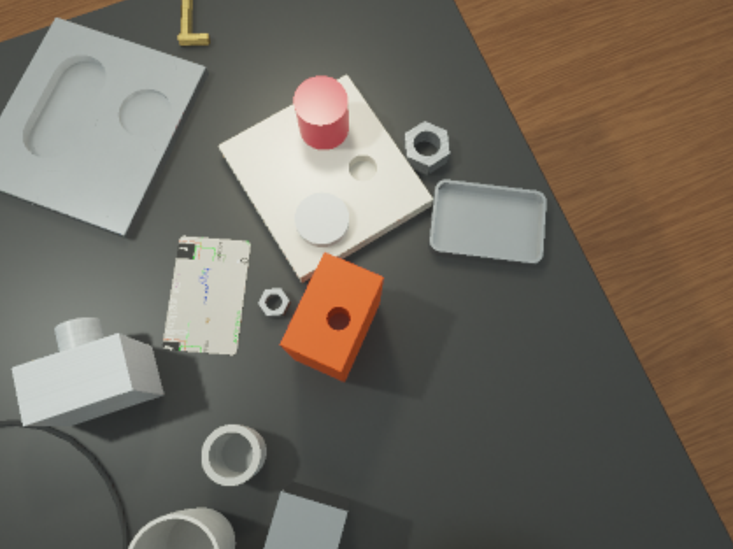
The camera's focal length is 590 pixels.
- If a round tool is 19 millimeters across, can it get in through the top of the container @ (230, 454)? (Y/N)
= Y.
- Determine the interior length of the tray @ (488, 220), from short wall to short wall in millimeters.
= 78
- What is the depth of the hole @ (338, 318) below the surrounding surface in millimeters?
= 21
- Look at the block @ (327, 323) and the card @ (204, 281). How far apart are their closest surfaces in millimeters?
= 42
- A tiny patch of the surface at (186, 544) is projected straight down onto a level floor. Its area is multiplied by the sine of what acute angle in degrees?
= 90
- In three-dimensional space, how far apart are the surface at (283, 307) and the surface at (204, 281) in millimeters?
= 65
